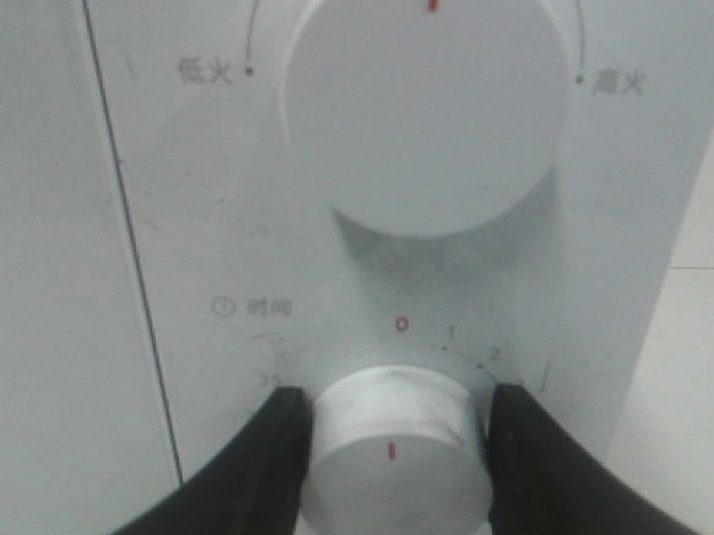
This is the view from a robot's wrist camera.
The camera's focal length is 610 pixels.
camera range to the round button at pixel (423, 115): 77 mm
the round button at pixel (423, 115) vertical displacement from fingertip boresight, wrist camera: Up by 63 mm
side offset from the fingertips to the round button at pixel (423, 115): Right by 3 mm
